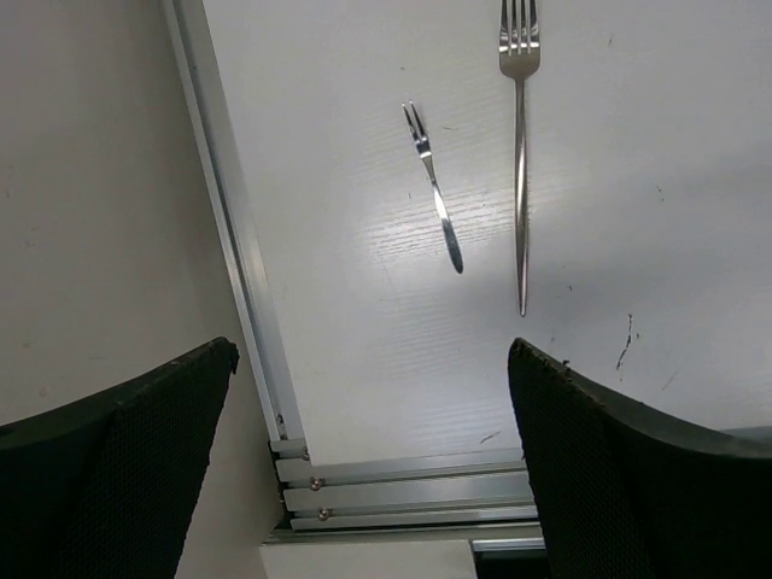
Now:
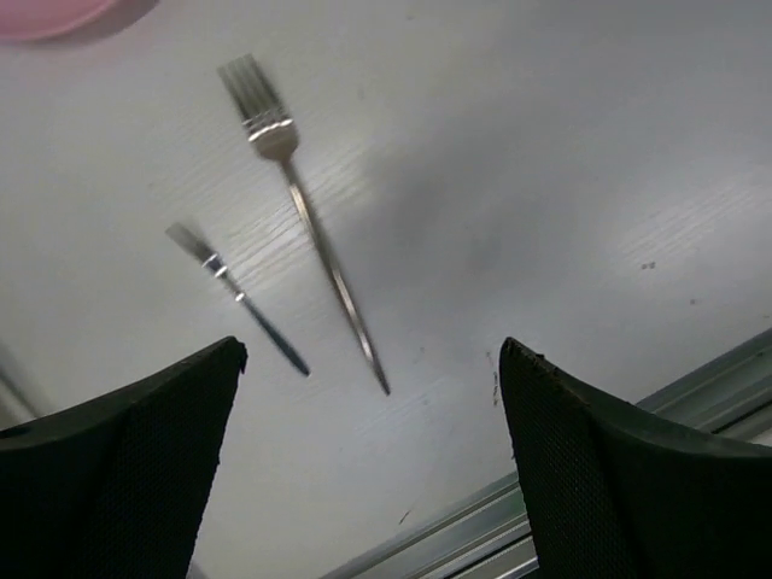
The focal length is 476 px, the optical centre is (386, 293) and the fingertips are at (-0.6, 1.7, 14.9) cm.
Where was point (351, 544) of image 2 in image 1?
[428, 444]
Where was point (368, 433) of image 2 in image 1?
[489, 346]
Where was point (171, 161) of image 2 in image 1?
[427, 51]
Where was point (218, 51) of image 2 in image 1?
out of view
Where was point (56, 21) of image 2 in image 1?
out of view
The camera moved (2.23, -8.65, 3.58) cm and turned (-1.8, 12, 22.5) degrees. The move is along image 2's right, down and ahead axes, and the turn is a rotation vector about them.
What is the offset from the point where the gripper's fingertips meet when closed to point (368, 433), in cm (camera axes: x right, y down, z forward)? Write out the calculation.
Same point in image 1: (489, 346)
Lens distortion: small
With the camera's turn undone = (489, 346) rotated by (1.8, -12, -22.5) degrees = (399, 307)
Shift in y = 307 - 433 = -126 px
Pixels from centre = 307 - 293 = 14 px
Depth = (focal length * move down - pixels from centre * move ahead) / shift = (476 * (-8.65) - 14 * 3.58) / (-126) = (-4117.4 - 50.12) / (-126) = -4167.52 / (-126) = 33.1 cm
Right of the camera = (x - centre x) * depth / focal length = (368 - 386) * 33.1 / 476 = -1.3 cm
Down from the camera = (y - centre y) * depth / focal length = (433 - 293) * 33.1 / 476 = 9.7 cm
From the fingertips = (right, down, depth) - fingertips = (-1.3, 9.7, 33.1) - (-0.6, 1.7, 14.9) = (-0.7, 8.0, 18.2) cm
Is that point where the fingertips would close? no
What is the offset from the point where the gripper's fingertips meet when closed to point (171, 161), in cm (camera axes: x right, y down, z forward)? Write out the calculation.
Same point in image 1: (427, 51)
Lens distortion: small
With the camera's turn undone = (427, 51) rotated by (1.8, -12, -22.5) degrees = (226, 48)
Shift in y = 48 - 161 = -113 px
Pixels from centre = 48 - 293 = -245 px
Depth = (focal length * move down - pixels from centre * move ahead) / shift = (476 * (-8.65) - (-245) * 3.58) / (-113) = (-4117.4 - (-877.1)) / (-113) = -3240.3 / (-113) = 28.7 cm
Right of the camera: about -13.1 cm
Down from the camera: about -8.1 cm
From the fingertips = (right, down, depth) - fingertips = (-13.1, -8.1, 28.7) - (-0.6, 1.7, 14.9) = (-12.5, -9.8, 13.8) cm
Is that point where the fingertips would close? no
